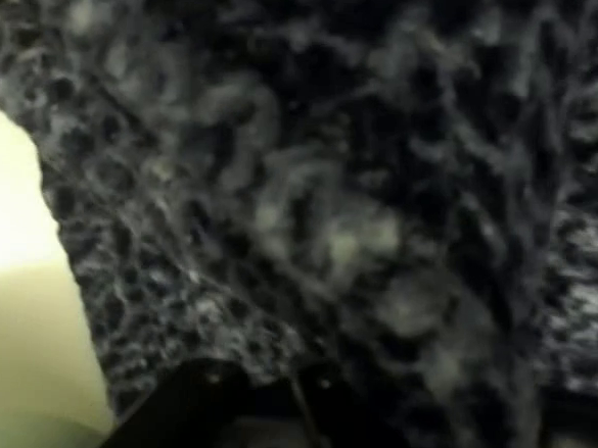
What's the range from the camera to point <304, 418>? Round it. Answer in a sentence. The depth is 5 inches.
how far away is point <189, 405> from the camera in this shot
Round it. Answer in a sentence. The depth is 4 inches.
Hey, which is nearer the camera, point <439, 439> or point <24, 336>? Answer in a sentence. Pretty sure it's point <439, 439>.
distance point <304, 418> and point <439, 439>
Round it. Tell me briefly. Somewhere around 1 inch.
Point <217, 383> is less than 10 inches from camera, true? Yes
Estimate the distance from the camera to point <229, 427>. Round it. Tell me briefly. Somewhere near 4 inches.
